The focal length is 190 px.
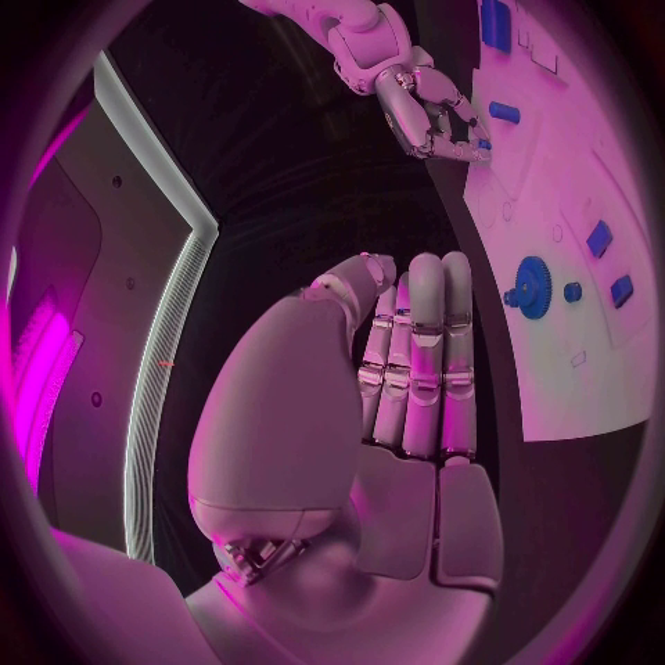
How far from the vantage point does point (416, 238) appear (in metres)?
0.765

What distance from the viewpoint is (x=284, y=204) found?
1.239m

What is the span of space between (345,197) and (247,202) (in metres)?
1.050

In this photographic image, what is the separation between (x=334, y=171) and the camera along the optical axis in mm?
1093

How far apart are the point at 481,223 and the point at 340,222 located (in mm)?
808

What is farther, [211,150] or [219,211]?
[219,211]

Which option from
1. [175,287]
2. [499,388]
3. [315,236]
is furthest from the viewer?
[175,287]

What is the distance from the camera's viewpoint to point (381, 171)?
37.70 inches

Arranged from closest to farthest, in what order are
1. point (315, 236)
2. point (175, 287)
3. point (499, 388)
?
point (499, 388)
point (315, 236)
point (175, 287)

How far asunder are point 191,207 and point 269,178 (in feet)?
2.934

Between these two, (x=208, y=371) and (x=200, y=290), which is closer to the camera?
(x=208, y=371)

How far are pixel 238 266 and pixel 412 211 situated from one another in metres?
1.184

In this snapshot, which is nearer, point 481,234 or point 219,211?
point 481,234

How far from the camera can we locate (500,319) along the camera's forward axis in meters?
0.253

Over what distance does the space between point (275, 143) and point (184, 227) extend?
42.82 inches

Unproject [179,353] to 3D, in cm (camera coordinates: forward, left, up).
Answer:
(129.3, 135.1, -14.9)

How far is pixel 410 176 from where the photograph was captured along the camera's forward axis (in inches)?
34.65

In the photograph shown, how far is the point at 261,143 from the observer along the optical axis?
3.451 feet

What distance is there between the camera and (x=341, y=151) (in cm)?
101.4

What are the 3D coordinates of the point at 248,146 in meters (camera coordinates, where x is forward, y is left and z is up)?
(1.070, 0.659, 1.140)

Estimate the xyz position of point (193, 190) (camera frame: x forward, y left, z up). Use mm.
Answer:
(1372, 1441, 1158)

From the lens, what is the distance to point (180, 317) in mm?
1329

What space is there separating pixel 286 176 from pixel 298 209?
1.126 ft
